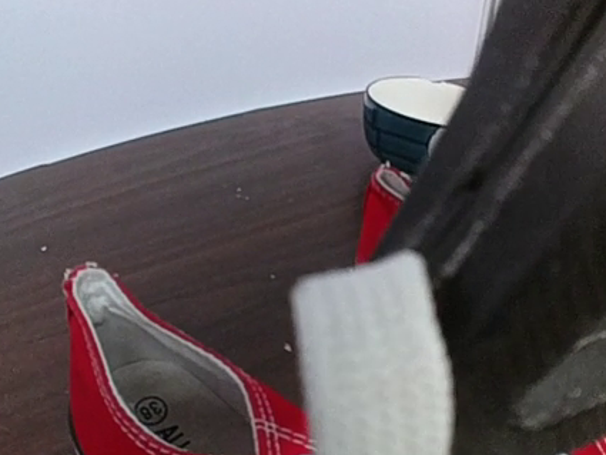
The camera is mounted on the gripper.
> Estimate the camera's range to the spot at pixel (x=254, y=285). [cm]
26.2 cm
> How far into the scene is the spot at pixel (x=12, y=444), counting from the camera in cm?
16.9 cm
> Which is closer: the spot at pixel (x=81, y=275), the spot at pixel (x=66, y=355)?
the spot at pixel (x=81, y=275)
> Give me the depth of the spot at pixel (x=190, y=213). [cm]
32.2 cm
